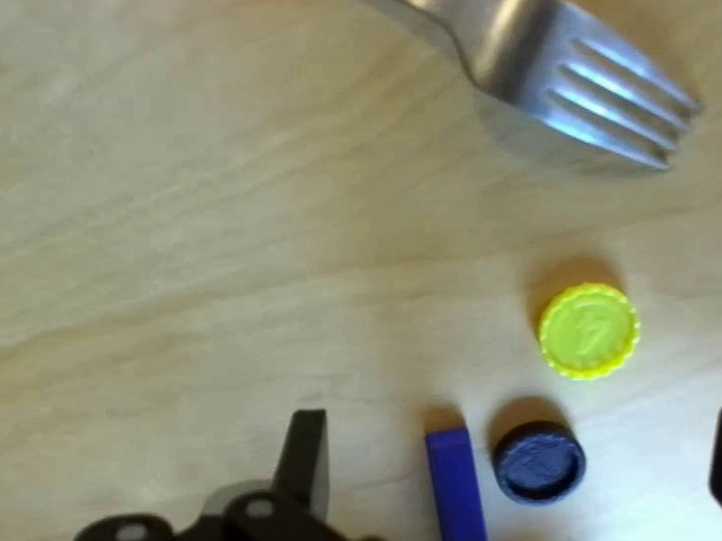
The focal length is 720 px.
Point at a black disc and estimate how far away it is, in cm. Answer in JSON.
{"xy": [540, 464], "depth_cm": 24.6}
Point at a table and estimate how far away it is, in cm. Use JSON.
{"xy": [149, 231], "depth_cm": 21.1}
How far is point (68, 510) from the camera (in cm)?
25.0
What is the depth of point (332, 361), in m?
0.232
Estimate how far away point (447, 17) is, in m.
0.186
